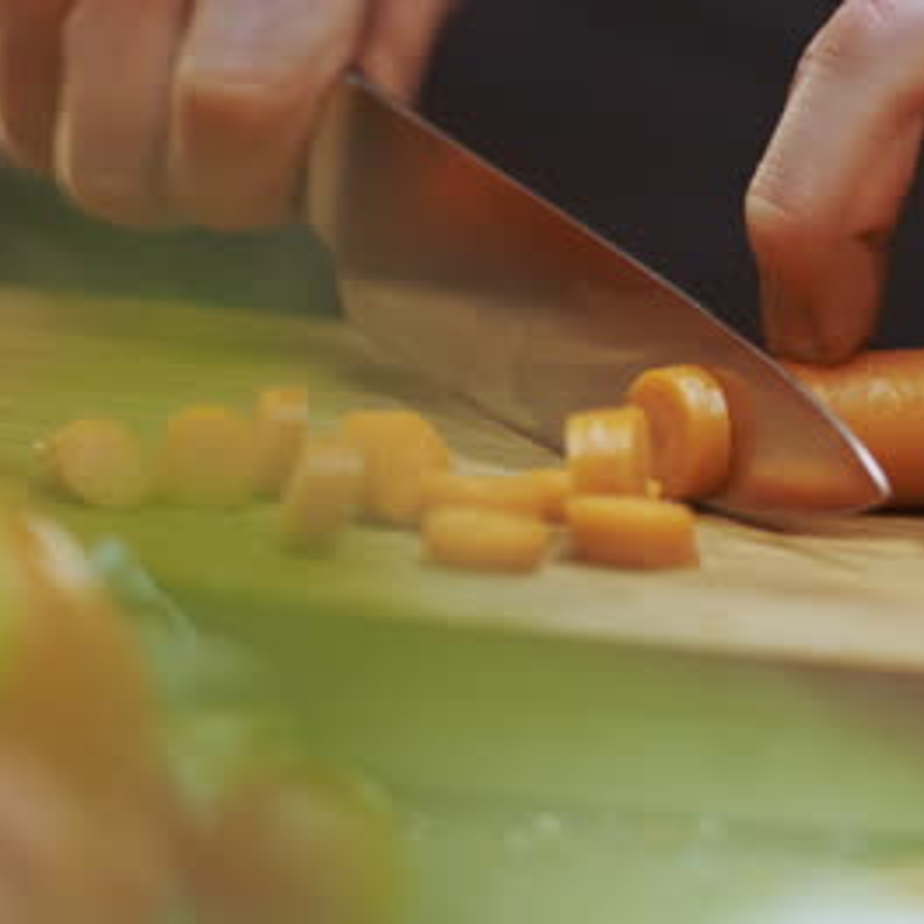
What's the minimum gripper opening that fits around the knife seen at (544, 306) (millimetres)? Use a full sentence.
Answer:
To fit around the knife seen at (544, 306), the fingers should spread 39 millimetres.
What length does the sliced carrot round seen at (687, 428) have (millimetres)? Use a full sentence.
Answer:
The overall length of the sliced carrot round seen at (687, 428) works out to 23 millimetres.
How much distance lies between the sliced carrot round seen at (687, 428) and the knife seen at (544, 306), point to point (millimetres)? Use a full sentence.
Answer:
The direct distance between the sliced carrot round seen at (687, 428) and the knife seen at (544, 306) works out to 55 millimetres.
